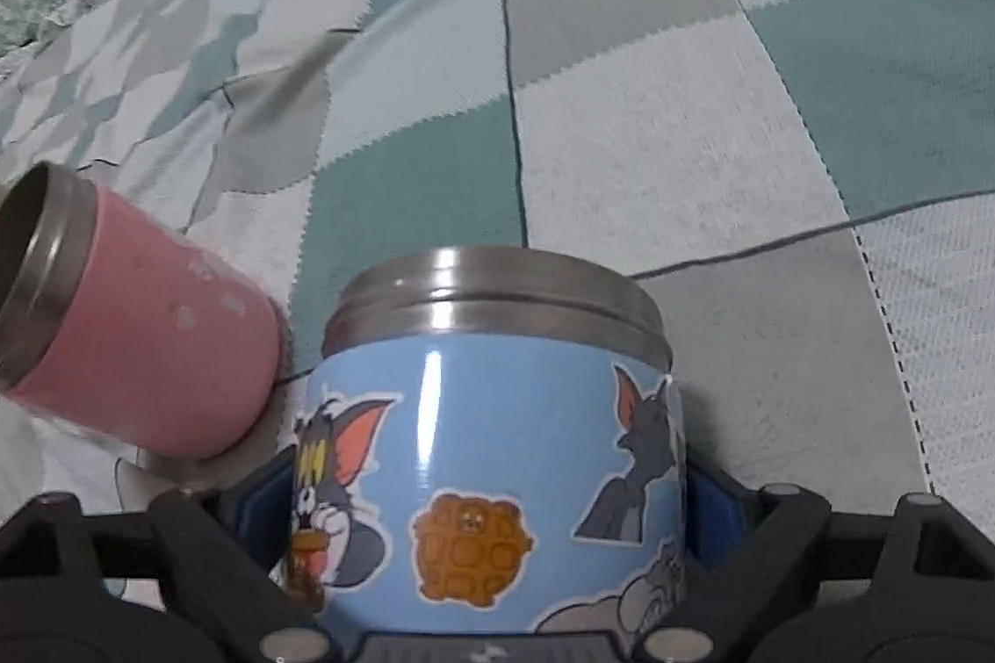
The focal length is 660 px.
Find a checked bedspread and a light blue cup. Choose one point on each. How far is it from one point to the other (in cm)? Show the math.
Checked bedspread: pixel (884, 89), depth ≈ 17.9 cm
Light blue cup: pixel (489, 457), depth ≈ 9.2 cm
Difference in the image plane ≈ 15.8 cm
Depth difference = 17.9 - 9.2 = 8.7 cm
Straight-line distance = sqrt(difference in the image plane^2 + depth difference^2) = sqrt(15.8^2 + 8.7^2) = 18.0 cm
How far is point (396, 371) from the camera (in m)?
0.100
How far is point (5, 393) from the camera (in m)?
0.174
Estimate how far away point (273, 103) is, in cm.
34.6
